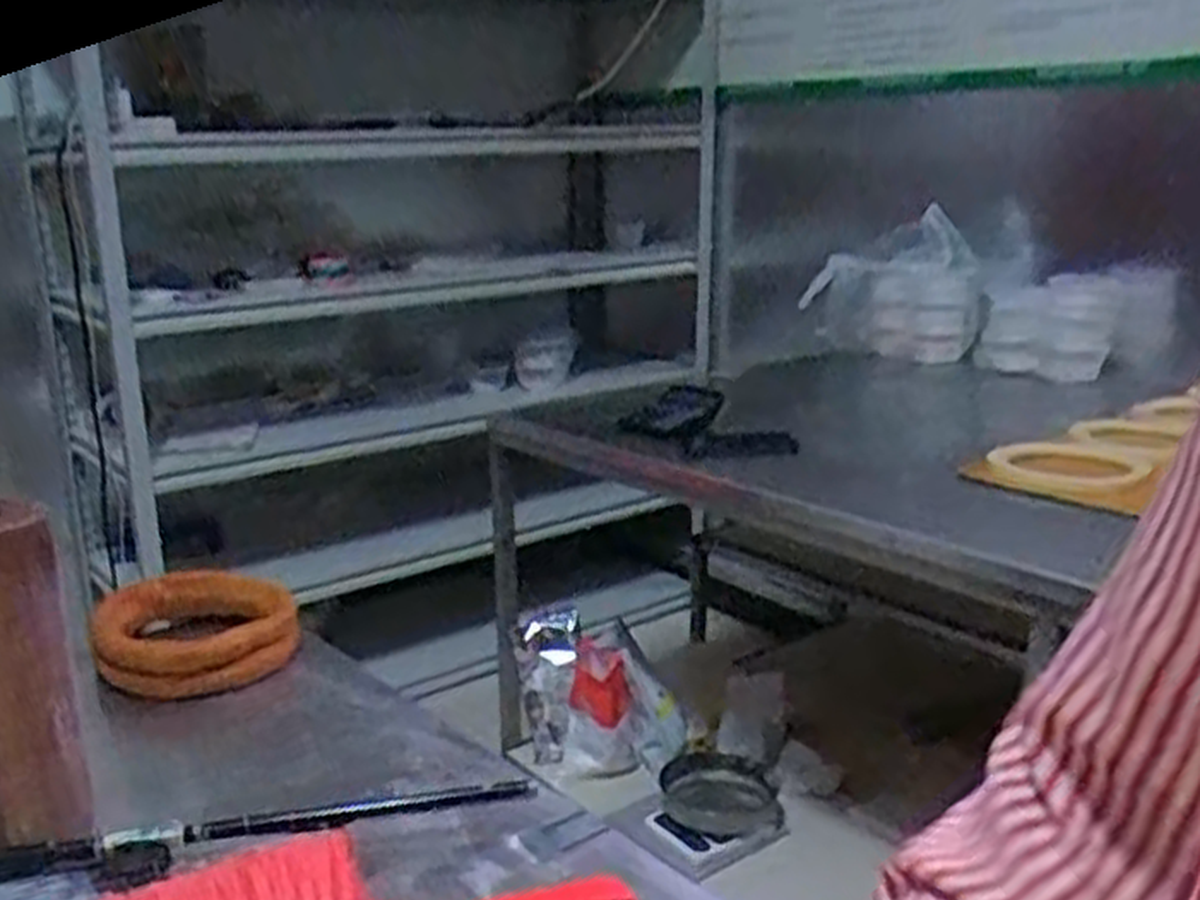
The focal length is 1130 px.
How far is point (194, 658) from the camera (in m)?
1.027
